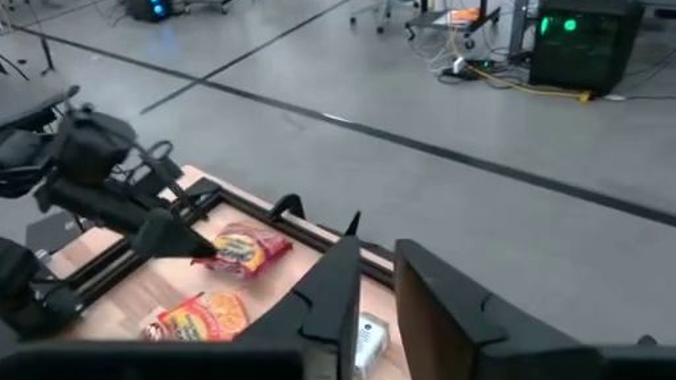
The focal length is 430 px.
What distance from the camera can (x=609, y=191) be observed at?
195.0cm

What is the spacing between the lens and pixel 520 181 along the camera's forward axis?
208.5 centimetres

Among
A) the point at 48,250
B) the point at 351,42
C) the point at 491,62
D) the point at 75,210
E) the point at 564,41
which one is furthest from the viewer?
the point at 351,42

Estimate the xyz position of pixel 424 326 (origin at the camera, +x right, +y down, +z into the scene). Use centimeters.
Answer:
(1.6, 2.5, 8.0)

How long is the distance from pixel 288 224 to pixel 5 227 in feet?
7.318

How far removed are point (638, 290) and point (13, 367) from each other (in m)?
1.916

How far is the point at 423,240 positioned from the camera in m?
1.877

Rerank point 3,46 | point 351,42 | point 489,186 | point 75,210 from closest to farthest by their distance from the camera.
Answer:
1. point 75,210
2. point 489,186
3. point 351,42
4. point 3,46

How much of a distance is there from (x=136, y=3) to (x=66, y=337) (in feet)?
18.191

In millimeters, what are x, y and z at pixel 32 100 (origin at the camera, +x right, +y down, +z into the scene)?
(-766, -224, 1064)

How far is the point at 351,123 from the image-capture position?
2716mm

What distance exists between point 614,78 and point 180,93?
9.992 feet

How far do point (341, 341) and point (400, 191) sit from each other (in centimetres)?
210.7

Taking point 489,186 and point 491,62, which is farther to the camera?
point 491,62

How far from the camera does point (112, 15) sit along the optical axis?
5.472m

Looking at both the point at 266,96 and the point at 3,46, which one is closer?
the point at 266,96

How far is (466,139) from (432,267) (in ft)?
8.019

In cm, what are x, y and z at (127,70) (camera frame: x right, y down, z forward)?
(-196.5, -111.6, 396.8)

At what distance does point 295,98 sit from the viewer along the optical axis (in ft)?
10.107

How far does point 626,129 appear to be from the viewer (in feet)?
7.487

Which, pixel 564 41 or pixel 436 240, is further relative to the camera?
pixel 564 41

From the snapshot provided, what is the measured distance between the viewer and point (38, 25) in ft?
17.854

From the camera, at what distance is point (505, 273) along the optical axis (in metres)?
1.686
